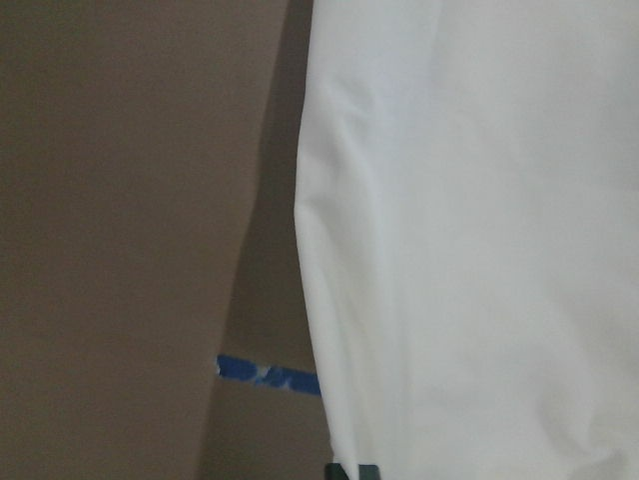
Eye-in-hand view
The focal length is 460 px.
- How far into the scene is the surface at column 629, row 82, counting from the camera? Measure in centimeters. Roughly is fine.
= 24
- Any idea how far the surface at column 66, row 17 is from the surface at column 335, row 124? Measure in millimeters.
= 127
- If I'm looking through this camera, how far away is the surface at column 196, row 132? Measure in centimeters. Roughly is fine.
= 21
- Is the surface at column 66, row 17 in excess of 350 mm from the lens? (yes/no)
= no
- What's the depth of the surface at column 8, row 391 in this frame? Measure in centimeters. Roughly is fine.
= 21
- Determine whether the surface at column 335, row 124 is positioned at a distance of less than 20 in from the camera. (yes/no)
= yes
